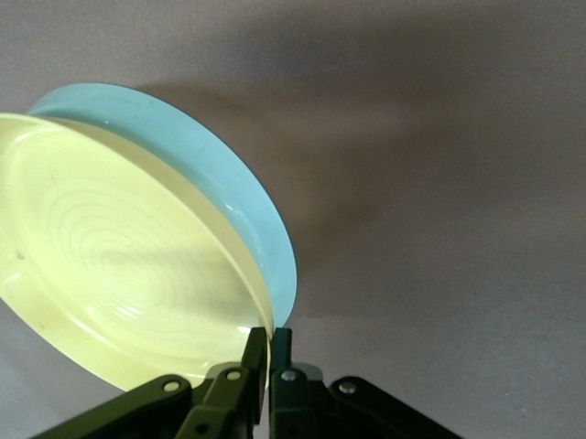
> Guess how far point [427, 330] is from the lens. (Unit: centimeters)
17.4 cm
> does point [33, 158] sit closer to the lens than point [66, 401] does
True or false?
true
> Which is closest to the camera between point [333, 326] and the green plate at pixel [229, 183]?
the green plate at pixel [229, 183]
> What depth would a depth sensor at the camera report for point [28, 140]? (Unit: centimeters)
14.5 cm
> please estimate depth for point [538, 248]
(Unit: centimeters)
13.4 cm
